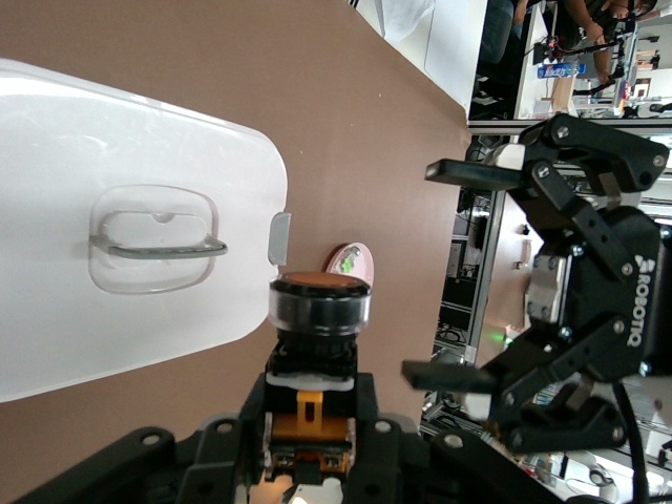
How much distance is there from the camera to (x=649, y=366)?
18.9 cm

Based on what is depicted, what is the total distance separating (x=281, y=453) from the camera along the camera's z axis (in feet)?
0.42

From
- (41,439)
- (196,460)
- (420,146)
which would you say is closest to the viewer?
(196,460)

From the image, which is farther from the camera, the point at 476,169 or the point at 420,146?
the point at 420,146

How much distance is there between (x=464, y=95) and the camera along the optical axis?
51.46 inches

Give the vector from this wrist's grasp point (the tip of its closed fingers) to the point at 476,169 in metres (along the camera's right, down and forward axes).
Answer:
(0.075, -0.103, 0.028)

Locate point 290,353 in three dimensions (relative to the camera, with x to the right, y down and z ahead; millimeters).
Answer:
(-16, 32, 133)

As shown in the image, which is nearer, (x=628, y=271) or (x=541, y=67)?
(x=628, y=271)

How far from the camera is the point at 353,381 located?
0.13m

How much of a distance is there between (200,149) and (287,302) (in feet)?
0.99

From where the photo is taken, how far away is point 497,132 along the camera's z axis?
4.319ft

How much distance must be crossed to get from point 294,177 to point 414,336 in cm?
77.2

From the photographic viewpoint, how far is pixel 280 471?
0.426 feet

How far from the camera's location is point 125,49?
0.45 meters

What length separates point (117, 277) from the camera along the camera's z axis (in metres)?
0.34

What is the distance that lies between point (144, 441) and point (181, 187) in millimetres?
304

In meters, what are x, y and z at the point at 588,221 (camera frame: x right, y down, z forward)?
(0.113, -0.016, 0.183)

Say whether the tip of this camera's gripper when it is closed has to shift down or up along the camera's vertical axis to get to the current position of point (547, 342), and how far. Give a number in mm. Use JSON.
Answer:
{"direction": "up", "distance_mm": 21}

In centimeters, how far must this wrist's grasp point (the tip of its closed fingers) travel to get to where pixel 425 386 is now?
5.4

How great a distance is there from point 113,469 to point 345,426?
6.5 cm

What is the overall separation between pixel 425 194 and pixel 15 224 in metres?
1.03

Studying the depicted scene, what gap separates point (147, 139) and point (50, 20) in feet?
0.61

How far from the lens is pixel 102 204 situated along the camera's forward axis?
319mm

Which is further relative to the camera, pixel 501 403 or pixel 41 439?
pixel 41 439

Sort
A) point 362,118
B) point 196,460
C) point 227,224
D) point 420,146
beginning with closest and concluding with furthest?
1. point 196,460
2. point 227,224
3. point 362,118
4. point 420,146

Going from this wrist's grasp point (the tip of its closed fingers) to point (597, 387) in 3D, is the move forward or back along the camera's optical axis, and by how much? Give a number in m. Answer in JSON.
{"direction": "forward", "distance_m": 0.028}

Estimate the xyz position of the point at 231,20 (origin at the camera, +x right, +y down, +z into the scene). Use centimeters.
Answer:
(-14.8, -32.5, 55.5)
